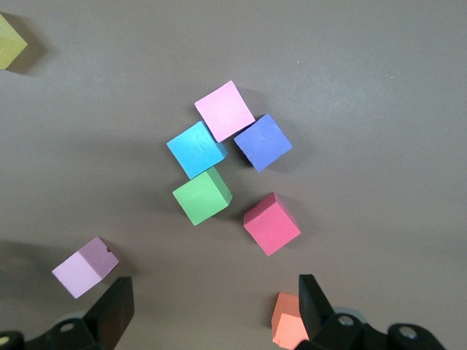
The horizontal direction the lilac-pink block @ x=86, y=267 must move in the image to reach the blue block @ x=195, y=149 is right.
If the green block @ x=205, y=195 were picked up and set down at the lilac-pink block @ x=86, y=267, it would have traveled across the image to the left.
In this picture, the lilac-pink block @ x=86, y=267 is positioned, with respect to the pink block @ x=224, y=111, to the left.
